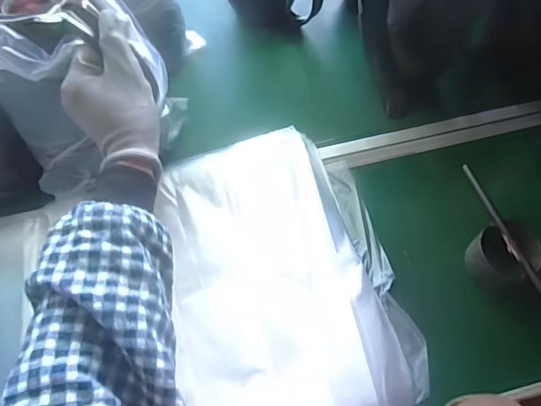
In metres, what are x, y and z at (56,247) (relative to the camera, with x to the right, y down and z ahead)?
(-0.159, 0.033, 0.351)

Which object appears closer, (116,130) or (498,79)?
(116,130)

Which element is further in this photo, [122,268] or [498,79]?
[498,79]

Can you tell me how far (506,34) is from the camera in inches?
25.28

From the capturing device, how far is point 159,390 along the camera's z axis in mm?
311

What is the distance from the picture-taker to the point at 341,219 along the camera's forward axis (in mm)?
588

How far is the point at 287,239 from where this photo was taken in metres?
0.58

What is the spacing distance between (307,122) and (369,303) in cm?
32.2

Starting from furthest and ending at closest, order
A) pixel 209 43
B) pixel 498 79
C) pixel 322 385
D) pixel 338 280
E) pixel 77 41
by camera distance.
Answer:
pixel 209 43, pixel 498 79, pixel 338 280, pixel 322 385, pixel 77 41

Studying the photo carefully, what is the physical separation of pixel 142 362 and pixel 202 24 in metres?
0.64

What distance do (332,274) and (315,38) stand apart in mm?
480

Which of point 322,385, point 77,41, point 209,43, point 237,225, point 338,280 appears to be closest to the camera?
point 77,41

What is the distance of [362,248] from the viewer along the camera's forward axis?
0.57 meters

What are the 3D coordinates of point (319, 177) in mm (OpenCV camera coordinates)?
(69, -36, 612)

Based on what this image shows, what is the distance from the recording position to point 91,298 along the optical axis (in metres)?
0.32

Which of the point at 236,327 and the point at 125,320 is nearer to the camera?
the point at 125,320

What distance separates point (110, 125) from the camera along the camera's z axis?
0.42 meters

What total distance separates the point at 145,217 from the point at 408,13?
40.4 cm

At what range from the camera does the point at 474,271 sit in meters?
0.55

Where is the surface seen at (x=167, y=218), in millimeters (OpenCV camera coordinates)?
(-135, 20, 606)

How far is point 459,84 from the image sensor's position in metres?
0.67

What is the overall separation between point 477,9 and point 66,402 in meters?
0.60

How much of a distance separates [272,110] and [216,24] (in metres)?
0.19
